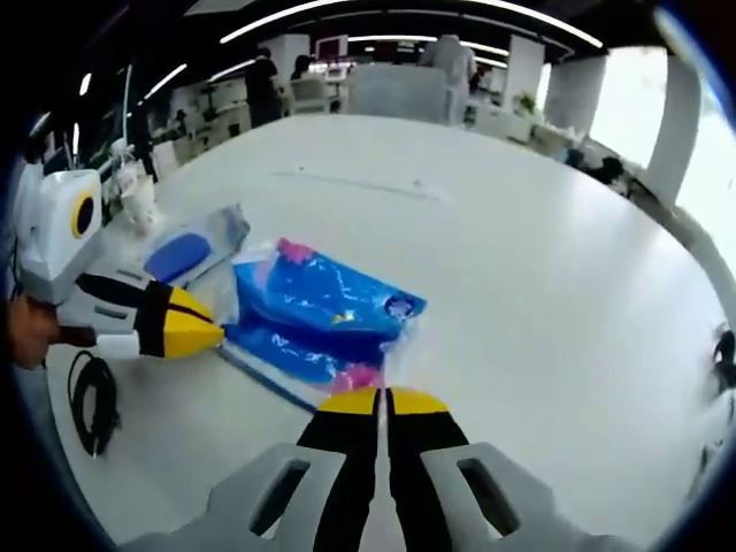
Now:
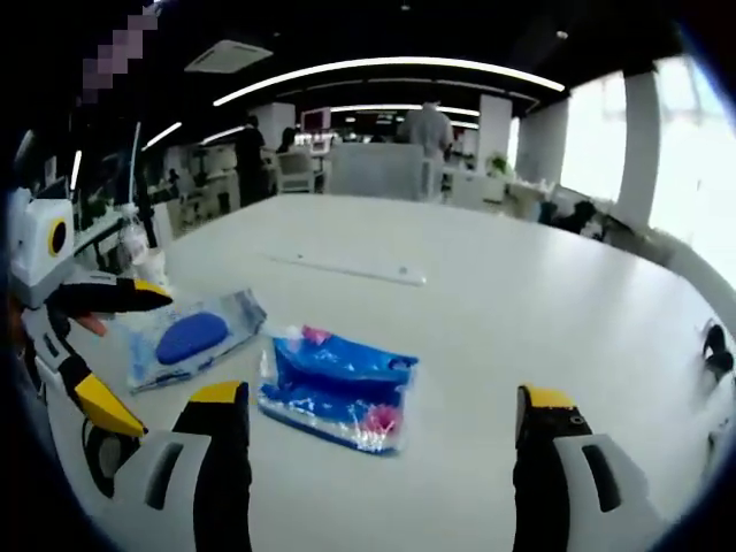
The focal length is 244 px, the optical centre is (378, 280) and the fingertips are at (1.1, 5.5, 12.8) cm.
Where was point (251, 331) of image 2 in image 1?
[232, 248]
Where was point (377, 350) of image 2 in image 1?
[373, 279]
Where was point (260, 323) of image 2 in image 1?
[242, 238]
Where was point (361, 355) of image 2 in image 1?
[348, 289]
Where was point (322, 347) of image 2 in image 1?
[299, 273]
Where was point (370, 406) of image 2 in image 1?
[347, 364]
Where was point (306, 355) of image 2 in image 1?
[272, 292]
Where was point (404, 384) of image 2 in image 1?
[392, 341]
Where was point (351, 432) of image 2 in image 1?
[318, 392]
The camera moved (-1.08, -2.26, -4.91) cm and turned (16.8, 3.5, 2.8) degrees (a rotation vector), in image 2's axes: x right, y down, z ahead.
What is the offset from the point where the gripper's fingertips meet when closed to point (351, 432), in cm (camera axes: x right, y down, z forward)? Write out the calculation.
In image 1: (318, 392)
Lens distortion: too large to triangulate
Depth by eye: about 16.7 cm
Right of the camera: about -2.2 cm
Down from the camera: about 12.2 cm
From the fingertips = (right, down, depth) - fingertips = (-2.2, 12.2, 16.7) - (1.1, 5.5, 12.8) = (-3.3, 6.7, 3.9) cm
Between the fingers? no
